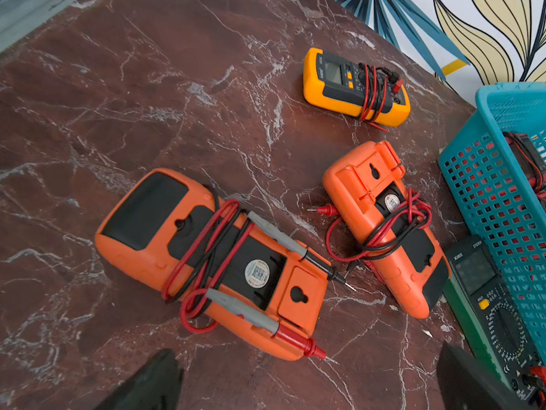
Would you say the spot at pixel (63, 134) or the spot at pixel (61, 347) is farther from the camera? -> spot at pixel (63, 134)
what's the real distance the spot at pixel (61, 347) to the spot at pixel (377, 181)
Give it in millimetres. Number only. -> 273
Give me the depth of the spot at pixel (233, 36). Give it in millimetres. Number only. -> 342
camera to the spot at pixel (377, 181) distance pls
Give it in millimetres. Number only. -> 257
What's the range from the camera to the spot at pixel (125, 44) (millimetres)? Number only. -> 297
What's the range from the camera to the spot at pixel (242, 250) (millimetres)? Number only. -> 216
